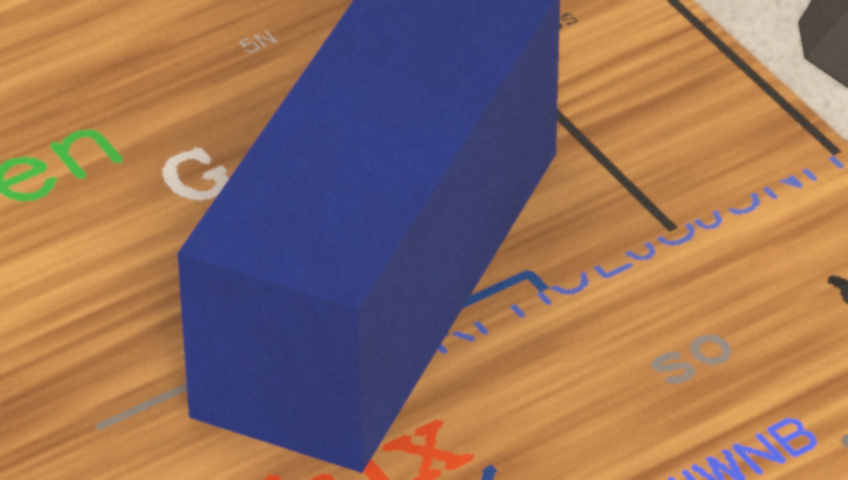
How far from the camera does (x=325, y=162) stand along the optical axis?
0.862 metres

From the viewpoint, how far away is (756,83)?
37.85 inches

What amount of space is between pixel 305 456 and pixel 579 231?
0.099m

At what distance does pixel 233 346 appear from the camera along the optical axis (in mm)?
854

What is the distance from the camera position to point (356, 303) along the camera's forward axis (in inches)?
32.63

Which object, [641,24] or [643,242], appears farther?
[641,24]

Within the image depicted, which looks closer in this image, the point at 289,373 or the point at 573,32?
the point at 289,373

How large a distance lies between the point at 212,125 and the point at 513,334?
10.6 cm

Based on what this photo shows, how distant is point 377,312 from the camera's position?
0.841m

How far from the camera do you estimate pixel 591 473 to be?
2.835 ft

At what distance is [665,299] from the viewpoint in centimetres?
90.5

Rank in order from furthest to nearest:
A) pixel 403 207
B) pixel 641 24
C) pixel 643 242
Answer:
pixel 641 24, pixel 643 242, pixel 403 207

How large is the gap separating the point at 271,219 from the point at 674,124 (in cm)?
14.3

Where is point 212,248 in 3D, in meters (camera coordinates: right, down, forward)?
(-0.047, 0.002, 0.842)

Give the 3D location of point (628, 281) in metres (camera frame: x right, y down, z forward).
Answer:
(0.049, 0.010, 0.910)

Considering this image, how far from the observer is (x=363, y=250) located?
841 mm

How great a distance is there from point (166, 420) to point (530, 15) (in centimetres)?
13.0

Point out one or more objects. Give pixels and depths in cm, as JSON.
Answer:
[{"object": "block", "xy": [366, 220], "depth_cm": 84.8}]
